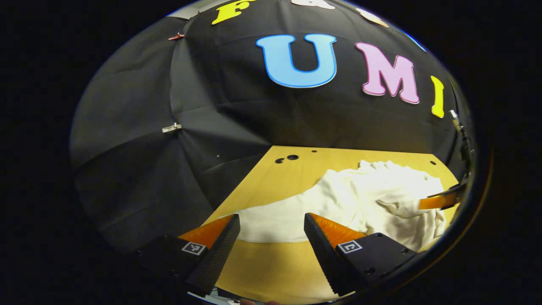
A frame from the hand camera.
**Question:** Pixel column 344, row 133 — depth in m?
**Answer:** 0.574

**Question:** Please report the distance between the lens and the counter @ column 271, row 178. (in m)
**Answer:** 0.494

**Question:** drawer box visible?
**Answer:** No

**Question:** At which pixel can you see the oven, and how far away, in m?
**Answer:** Not in view

